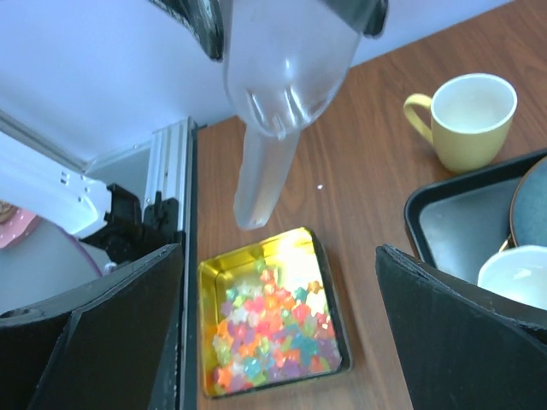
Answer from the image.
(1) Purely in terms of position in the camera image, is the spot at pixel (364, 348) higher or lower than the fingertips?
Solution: lower
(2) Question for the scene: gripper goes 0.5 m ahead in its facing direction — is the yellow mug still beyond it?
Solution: no
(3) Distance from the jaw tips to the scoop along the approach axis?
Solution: ~0.046 m
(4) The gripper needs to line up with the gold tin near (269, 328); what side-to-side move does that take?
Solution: left by 0.012 m
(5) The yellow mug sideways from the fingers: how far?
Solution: right by 0.223 m
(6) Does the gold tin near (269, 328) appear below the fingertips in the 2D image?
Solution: yes
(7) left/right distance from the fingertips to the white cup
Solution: right by 0.191 m
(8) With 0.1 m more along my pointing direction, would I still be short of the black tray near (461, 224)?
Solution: yes
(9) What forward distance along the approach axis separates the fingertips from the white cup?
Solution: ~0.050 m
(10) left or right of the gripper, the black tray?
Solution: right
